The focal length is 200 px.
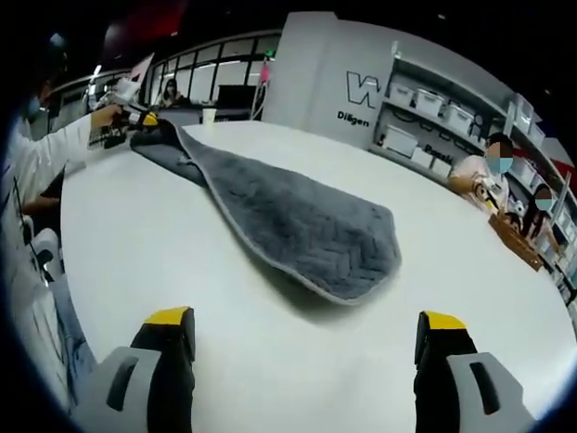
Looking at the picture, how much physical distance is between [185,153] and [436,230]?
610mm

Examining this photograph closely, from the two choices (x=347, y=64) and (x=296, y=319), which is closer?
(x=296, y=319)

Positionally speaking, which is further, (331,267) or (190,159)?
(190,159)

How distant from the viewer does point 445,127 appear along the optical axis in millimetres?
1367

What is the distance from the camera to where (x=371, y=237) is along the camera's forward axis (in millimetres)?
216

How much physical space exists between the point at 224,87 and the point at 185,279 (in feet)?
14.263

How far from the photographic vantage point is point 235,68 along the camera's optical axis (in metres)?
3.222

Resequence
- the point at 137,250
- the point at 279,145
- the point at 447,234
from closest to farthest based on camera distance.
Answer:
the point at 137,250 → the point at 447,234 → the point at 279,145

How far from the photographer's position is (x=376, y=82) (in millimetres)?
2005

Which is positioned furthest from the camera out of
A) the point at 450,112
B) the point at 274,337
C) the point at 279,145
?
the point at 450,112

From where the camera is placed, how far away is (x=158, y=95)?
4.413 m

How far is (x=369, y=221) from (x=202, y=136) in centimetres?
63.2

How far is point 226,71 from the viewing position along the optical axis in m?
3.332

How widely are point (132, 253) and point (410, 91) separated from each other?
2480 millimetres

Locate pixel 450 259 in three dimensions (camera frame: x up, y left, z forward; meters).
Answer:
(-0.075, -0.291, 0.259)

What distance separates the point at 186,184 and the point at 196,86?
5.305 metres

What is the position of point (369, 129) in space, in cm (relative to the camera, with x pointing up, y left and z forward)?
(119.7, -108.2, 231.7)

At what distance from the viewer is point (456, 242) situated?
0.319m

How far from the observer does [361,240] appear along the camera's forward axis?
0.214m

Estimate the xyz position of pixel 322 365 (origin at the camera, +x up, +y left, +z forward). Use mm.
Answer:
(-110, -23, 113)

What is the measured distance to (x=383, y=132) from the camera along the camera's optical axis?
202.3cm

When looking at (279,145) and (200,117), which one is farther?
(200,117)

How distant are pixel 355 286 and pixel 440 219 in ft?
1.368
